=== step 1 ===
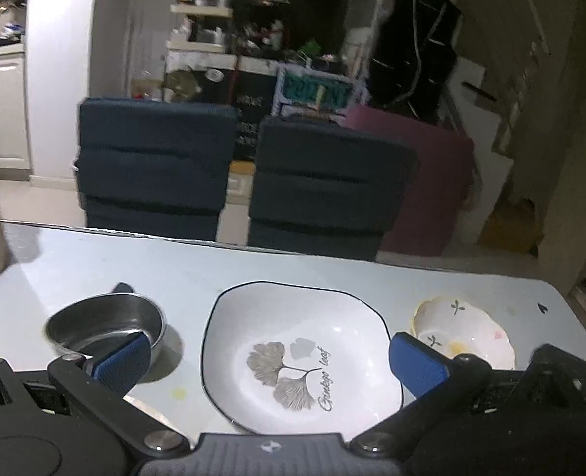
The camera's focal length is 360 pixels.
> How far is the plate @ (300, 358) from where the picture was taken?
383 mm
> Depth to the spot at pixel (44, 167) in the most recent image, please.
1862 mm
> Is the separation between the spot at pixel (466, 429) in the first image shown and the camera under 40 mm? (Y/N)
N
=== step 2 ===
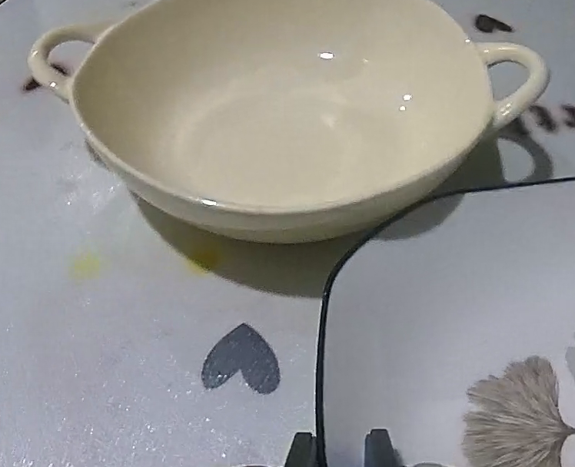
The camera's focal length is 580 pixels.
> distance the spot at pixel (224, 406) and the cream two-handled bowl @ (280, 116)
163 mm
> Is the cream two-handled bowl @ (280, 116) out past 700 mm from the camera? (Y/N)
N
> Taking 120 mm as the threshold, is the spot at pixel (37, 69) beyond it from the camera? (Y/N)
Y
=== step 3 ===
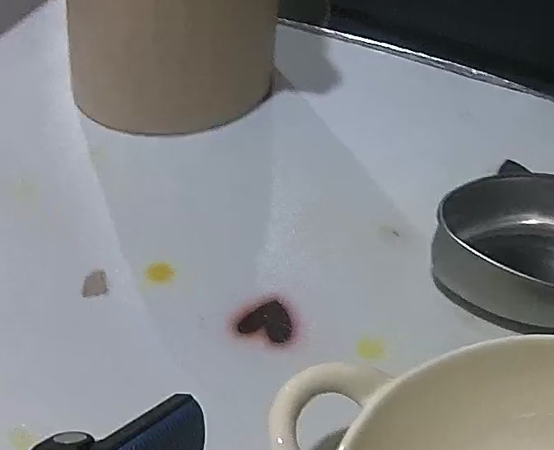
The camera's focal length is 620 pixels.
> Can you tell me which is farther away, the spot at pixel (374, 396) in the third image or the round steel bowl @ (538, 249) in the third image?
the round steel bowl @ (538, 249) in the third image
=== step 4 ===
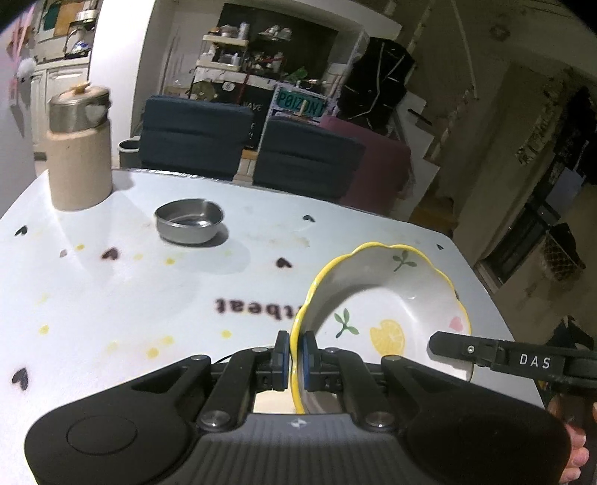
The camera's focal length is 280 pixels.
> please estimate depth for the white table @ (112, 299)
330 mm
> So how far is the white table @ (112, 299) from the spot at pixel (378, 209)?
2347 mm
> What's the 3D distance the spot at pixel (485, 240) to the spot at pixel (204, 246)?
2967 mm
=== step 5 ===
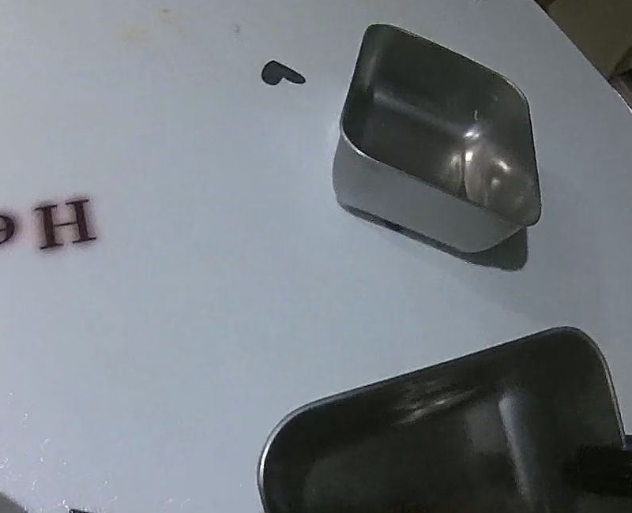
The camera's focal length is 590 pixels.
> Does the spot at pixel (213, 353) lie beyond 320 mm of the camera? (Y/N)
N
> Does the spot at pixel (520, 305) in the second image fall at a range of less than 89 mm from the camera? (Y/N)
N
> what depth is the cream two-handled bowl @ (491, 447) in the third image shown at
238 mm
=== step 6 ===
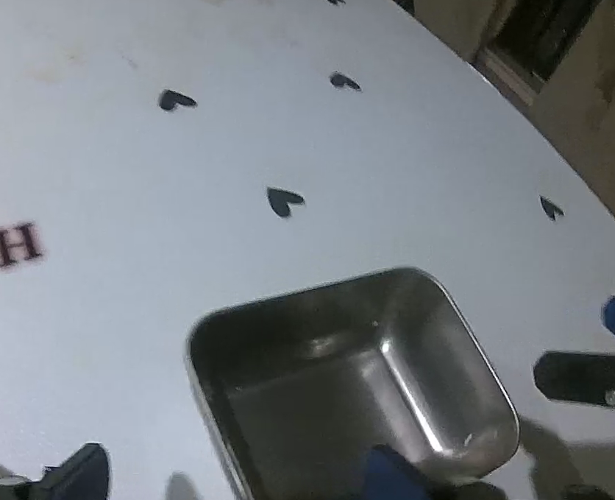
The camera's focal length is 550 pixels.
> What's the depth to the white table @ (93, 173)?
319 mm
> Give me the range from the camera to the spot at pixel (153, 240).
298 mm
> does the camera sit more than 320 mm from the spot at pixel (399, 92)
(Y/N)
Y
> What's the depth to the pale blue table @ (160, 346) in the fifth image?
223 mm
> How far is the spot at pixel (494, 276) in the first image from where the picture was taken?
616 mm
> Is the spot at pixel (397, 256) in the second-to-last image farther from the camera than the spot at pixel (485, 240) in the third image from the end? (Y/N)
N
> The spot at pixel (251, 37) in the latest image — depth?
487 mm
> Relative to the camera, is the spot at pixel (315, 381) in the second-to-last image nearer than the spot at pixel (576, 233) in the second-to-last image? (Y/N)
Y
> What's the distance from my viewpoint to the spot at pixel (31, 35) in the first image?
1394 mm
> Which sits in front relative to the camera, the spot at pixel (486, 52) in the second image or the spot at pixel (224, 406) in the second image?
the spot at pixel (224, 406) in the second image
